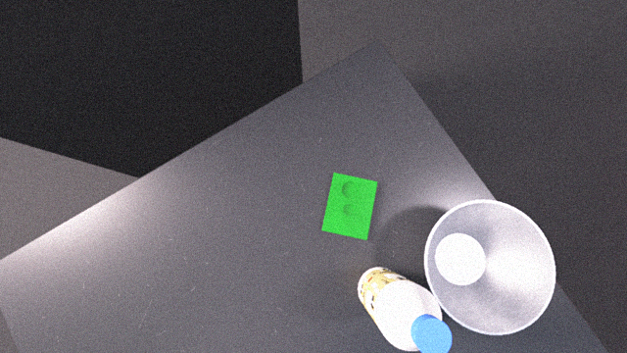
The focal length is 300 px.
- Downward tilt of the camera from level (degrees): 80 degrees
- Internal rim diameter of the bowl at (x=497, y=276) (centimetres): 15 centimeters
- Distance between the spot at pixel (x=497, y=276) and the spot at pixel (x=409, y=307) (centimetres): 22 centimeters
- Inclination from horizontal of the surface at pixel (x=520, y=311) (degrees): 67 degrees
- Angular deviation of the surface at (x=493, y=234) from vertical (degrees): 33 degrees
